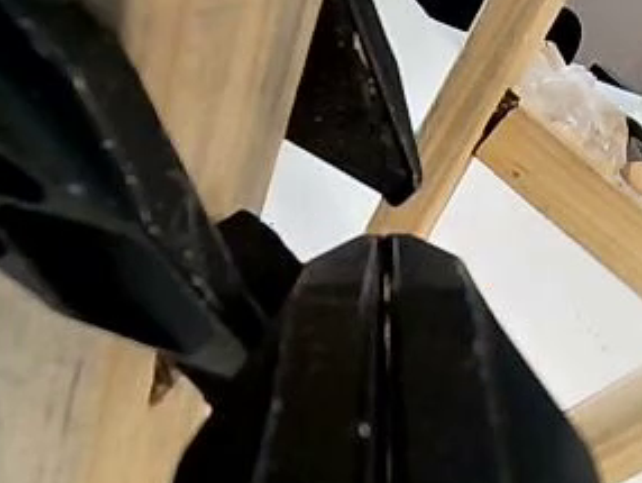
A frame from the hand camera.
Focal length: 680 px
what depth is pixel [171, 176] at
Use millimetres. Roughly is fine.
71

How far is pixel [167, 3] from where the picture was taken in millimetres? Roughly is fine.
65

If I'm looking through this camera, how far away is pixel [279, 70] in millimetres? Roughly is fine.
89

